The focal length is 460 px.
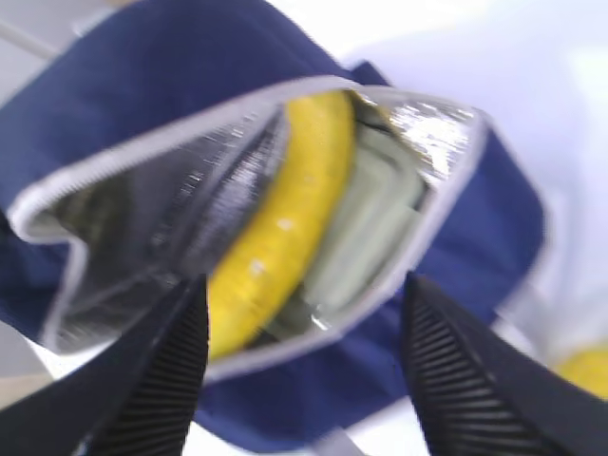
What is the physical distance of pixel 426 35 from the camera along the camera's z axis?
0.365 m

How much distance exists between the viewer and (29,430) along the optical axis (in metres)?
0.060

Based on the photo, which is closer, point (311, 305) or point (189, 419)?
point (189, 419)

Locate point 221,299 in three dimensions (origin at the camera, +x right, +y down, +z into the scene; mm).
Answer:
(-46, 49, 255)

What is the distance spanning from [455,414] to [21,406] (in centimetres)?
7.1

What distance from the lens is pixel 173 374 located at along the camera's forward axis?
0.093m

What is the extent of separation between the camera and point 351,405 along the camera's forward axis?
243 millimetres

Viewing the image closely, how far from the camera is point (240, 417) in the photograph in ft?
0.815

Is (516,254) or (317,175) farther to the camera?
(317,175)

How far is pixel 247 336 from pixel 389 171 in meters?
0.123

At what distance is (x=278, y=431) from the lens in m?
0.250

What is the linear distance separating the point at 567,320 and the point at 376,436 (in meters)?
0.146

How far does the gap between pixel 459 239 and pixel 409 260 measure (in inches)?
1.01

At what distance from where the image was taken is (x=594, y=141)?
30.2 cm

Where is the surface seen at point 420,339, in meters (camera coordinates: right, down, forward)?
(0.025, 0.028, 0.103)

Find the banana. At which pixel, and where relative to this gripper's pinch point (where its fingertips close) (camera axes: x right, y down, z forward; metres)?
[285,218], offset (-0.011, -0.021, 0.143)

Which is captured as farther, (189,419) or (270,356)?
(270,356)

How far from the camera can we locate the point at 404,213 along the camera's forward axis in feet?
0.855
